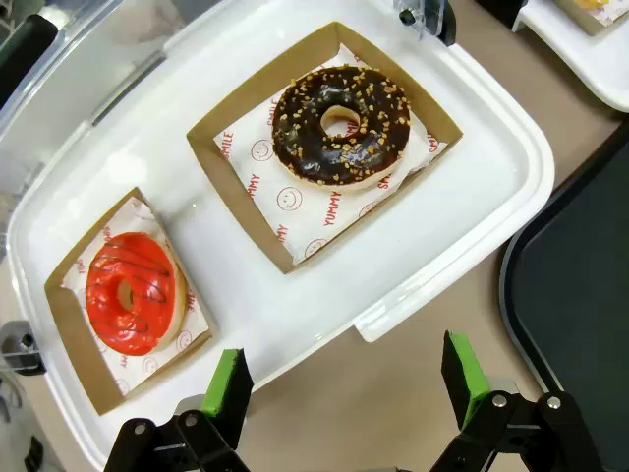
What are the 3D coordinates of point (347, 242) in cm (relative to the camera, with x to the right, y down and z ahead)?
(2.2, 0.1, 23.9)

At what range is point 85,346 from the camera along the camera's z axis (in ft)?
0.855

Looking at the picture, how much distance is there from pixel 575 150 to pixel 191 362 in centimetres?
33.9

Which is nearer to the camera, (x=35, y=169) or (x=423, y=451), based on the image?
(x=423, y=451)

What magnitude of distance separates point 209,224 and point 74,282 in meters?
0.152

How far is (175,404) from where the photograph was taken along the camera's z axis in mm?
249

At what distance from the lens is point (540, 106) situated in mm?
227

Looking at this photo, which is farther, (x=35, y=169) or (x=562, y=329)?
(x=35, y=169)

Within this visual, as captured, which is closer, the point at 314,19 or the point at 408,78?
the point at 408,78

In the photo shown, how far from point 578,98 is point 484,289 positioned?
0.601 feet

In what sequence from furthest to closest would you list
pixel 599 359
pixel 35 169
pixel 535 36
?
pixel 35 169, pixel 535 36, pixel 599 359

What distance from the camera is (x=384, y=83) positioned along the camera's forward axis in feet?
0.706

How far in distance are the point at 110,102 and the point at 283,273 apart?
0.237 meters

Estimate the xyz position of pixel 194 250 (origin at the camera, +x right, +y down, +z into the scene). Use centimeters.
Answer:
(-9.2, 0.7, 26.3)

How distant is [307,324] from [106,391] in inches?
7.39

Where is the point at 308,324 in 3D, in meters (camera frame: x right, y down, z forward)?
(-0.004, 0.056, 0.237)

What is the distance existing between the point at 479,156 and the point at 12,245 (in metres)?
0.460

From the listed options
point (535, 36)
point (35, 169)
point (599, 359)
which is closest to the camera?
point (599, 359)

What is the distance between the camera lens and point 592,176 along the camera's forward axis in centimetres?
21.0

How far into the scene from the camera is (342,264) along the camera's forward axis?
0.238 metres

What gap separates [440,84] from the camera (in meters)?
0.235

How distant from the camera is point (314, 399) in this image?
0.235 meters

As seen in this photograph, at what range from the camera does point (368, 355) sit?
0.232 metres
